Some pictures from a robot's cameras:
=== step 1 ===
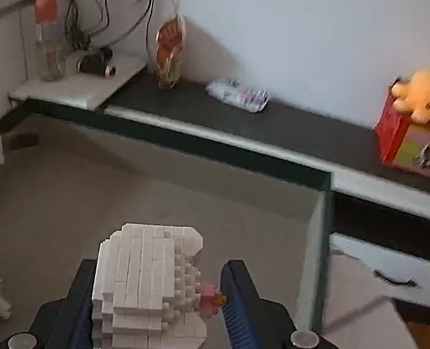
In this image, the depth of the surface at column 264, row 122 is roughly 108.2 cm.
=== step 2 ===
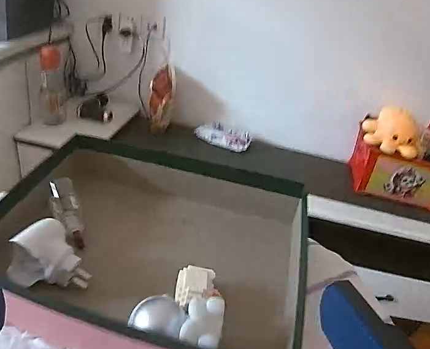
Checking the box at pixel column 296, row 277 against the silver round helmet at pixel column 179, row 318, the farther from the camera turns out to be the box.
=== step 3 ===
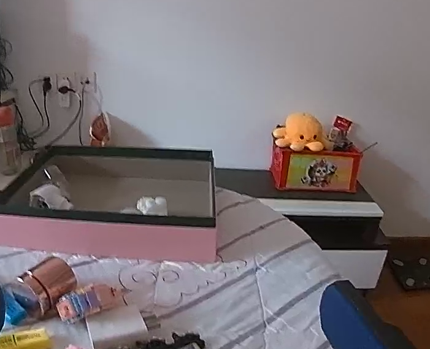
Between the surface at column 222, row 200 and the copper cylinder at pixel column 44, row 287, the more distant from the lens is the surface at column 222, row 200.
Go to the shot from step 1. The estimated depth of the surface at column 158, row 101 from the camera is 110.5 cm.
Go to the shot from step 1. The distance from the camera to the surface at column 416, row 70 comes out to 103.1 cm.
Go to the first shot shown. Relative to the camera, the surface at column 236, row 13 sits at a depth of 108.9 cm.
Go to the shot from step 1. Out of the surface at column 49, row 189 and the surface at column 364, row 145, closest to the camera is the surface at column 49, row 189.
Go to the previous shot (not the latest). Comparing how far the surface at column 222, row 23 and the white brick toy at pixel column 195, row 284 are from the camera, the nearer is the white brick toy at pixel column 195, row 284.
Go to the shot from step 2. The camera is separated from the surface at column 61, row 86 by 114.6 cm.
